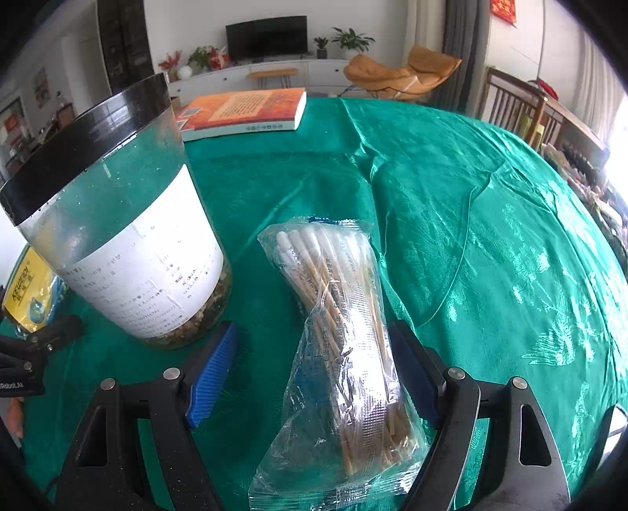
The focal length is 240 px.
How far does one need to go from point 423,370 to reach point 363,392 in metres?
0.02

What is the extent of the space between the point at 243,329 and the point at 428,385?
9.4cm

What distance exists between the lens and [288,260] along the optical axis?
0.374 ft

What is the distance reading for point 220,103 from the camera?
317 millimetres

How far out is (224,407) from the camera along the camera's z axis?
97 millimetres

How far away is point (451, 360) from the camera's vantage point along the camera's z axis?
0.347ft

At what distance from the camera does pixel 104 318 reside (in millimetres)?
122

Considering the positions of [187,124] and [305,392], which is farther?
[187,124]

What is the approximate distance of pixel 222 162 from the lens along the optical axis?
0.23 m

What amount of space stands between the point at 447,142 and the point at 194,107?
40.4cm

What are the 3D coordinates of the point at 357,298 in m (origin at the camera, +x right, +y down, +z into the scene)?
(0.020, 0.016, 0.101)

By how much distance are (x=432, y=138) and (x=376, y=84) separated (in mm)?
1504

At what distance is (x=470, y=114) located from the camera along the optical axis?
1598mm

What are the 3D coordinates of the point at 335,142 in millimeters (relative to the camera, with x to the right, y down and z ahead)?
(29, -132, 250)

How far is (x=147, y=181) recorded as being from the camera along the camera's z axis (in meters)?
0.06

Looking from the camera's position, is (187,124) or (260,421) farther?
(187,124)

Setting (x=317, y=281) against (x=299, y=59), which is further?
(x=299, y=59)

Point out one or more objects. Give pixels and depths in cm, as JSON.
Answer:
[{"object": "jar", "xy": [117, 236], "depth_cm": 5.9}]
